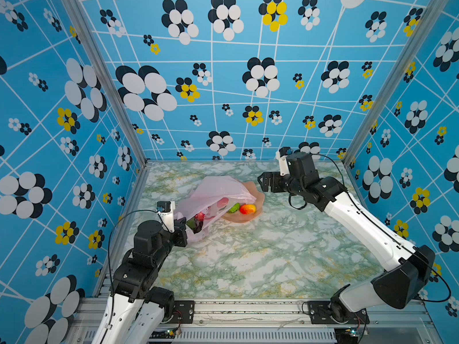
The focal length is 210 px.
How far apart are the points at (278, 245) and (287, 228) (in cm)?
9.4
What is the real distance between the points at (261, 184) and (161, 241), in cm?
36.7
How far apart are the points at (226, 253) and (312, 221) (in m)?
0.419
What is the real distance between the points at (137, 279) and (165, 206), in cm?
19.3
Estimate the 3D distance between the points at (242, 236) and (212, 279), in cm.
21.6
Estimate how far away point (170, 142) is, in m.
1.175
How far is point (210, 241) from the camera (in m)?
0.924
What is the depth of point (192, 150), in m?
1.227
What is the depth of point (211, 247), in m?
0.914
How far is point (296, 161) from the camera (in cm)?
57.5
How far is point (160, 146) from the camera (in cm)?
119.2
